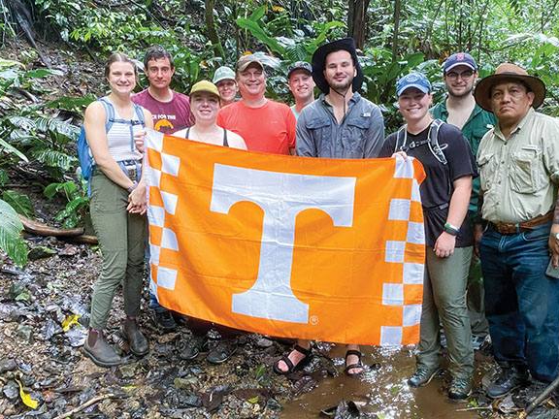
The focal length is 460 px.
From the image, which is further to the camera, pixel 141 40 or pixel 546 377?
pixel 141 40

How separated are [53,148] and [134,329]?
9.02 feet

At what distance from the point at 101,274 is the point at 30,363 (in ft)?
2.42

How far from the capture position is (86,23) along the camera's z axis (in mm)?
8208

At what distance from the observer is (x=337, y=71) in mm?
3036

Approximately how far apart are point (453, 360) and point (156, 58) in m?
3.14

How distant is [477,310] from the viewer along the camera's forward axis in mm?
3755

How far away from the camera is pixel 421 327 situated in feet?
10.3

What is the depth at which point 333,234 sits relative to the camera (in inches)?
118

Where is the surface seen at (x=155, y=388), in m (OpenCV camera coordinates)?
(-0.82, 1.19, 3.14)

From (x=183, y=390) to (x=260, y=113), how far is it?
6.89ft

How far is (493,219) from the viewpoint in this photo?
9.05ft

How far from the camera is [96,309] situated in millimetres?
3238

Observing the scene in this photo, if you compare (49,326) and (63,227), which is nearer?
(49,326)

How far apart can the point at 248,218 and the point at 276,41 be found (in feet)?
12.1

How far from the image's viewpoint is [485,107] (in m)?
2.96

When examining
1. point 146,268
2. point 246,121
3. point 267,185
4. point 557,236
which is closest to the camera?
point 557,236

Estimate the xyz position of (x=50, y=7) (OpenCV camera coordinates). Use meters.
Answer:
(-3.78, -3.37, 8.01)

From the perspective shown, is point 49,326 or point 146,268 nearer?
point 49,326

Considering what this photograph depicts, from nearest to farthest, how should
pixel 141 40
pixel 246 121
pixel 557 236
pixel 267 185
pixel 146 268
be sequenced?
pixel 557 236, pixel 267 185, pixel 246 121, pixel 146 268, pixel 141 40

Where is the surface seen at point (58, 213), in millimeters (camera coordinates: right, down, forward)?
(-2248, 44, 4921)

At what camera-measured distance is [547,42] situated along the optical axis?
15.5 ft

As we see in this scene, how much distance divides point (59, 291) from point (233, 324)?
70.3 inches
